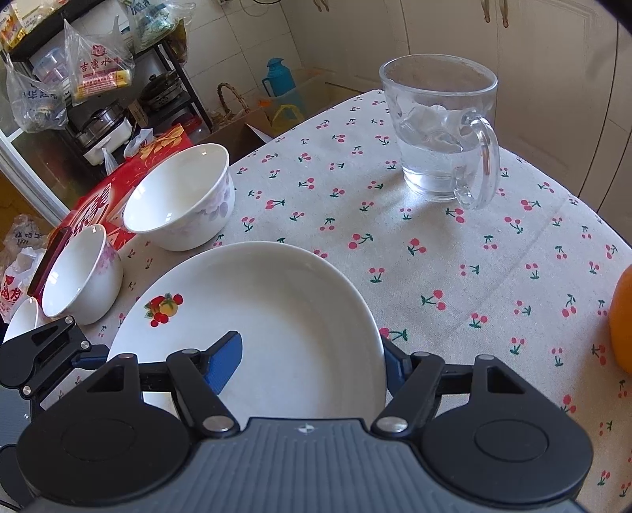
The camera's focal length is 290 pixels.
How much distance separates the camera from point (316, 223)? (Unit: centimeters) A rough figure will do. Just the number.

23

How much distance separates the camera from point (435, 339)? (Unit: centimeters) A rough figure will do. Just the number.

16

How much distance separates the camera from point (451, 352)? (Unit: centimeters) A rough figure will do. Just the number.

15

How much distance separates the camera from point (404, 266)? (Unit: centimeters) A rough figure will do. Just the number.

19

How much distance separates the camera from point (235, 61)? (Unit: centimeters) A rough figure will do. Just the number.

127

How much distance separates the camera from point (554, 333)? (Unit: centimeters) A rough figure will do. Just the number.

13

